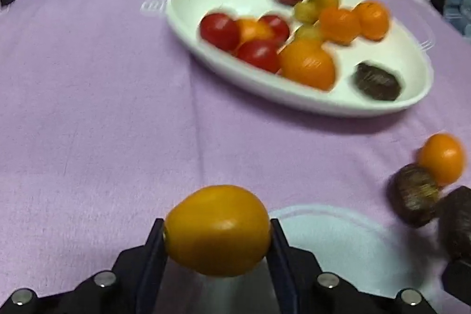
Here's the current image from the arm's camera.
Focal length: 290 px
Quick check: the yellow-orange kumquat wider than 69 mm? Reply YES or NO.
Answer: NO
